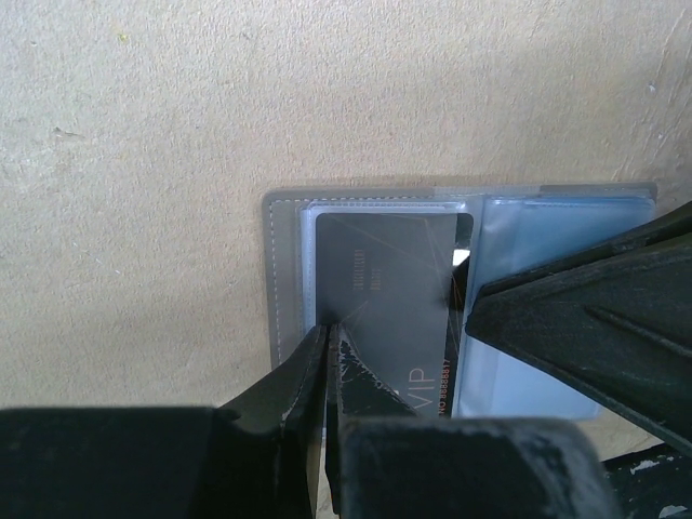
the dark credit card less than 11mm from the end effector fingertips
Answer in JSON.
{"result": false}
